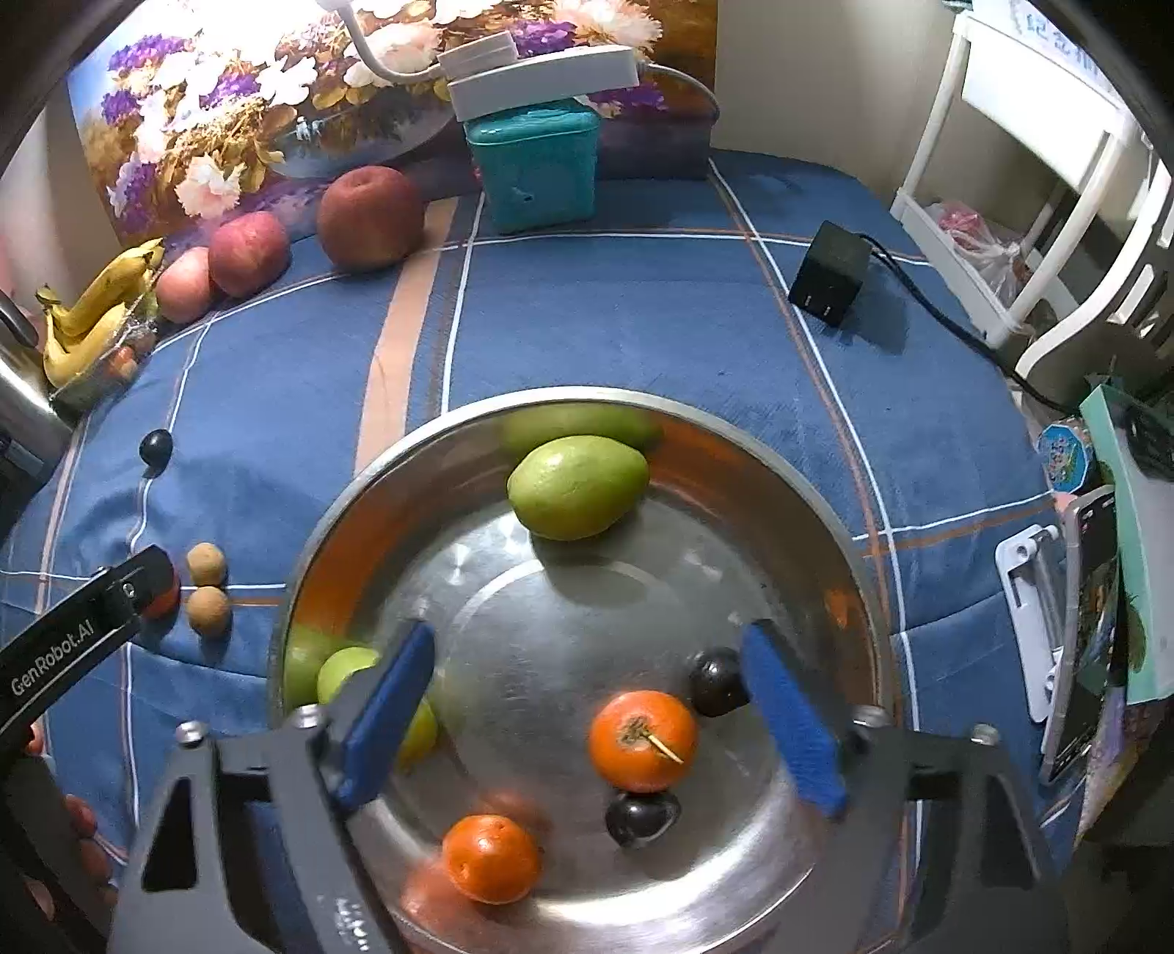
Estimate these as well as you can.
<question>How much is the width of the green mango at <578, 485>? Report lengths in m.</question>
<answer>Around 0.052 metres, I'd say.</answer>
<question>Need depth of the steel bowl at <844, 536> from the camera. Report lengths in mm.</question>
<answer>I'd say 150 millimetres.</answer>
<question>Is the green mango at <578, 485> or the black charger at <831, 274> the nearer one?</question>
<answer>The green mango is nearer the lens.</answer>
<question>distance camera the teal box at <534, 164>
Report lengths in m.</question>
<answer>I'd say 0.220 metres.</answer>
